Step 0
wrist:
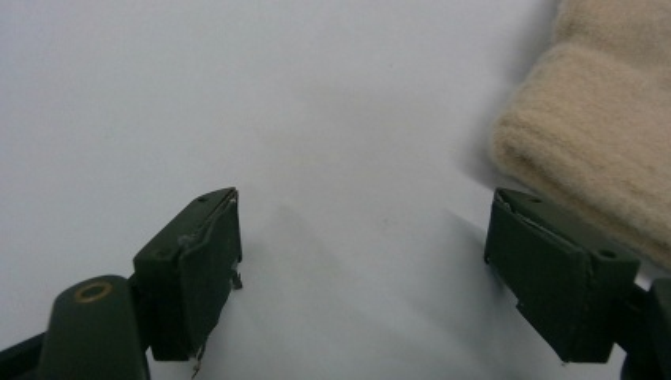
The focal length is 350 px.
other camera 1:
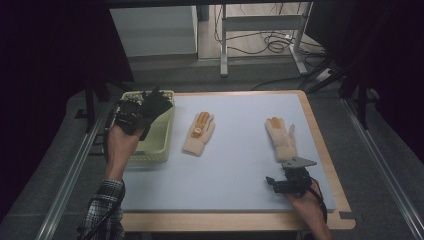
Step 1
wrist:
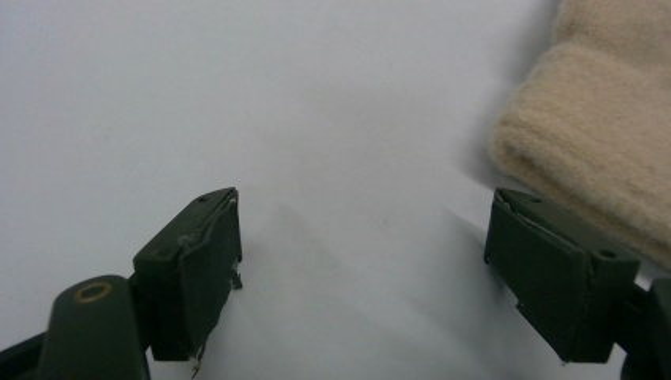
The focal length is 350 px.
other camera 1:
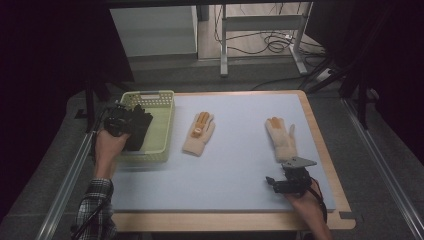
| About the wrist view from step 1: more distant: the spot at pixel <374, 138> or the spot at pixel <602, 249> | spot at pixel <374, 138> |
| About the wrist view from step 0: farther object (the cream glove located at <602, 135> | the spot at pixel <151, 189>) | spot at pixel <151, 189> |
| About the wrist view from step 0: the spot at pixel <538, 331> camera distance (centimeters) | 7.3 |
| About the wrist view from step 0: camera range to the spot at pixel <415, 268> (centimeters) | 10.4 |
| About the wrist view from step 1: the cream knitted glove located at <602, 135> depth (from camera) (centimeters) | 9.7 |
